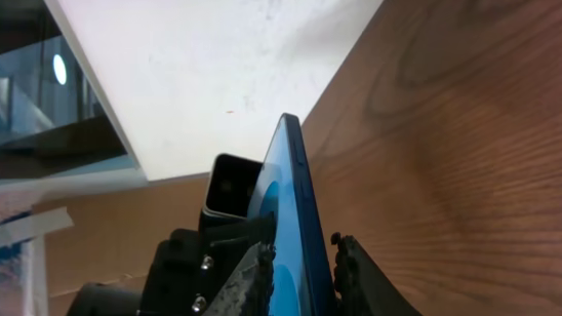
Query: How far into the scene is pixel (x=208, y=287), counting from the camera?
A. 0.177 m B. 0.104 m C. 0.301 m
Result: A
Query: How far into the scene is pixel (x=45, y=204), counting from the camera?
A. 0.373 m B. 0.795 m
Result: B
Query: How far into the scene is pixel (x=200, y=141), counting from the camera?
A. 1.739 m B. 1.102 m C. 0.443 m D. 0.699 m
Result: D
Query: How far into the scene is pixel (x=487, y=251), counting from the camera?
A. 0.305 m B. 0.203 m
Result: A
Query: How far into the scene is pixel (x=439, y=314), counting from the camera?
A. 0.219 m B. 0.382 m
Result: B
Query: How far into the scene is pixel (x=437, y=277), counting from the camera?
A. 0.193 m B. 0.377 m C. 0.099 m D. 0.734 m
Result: B
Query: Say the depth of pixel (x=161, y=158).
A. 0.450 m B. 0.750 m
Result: B
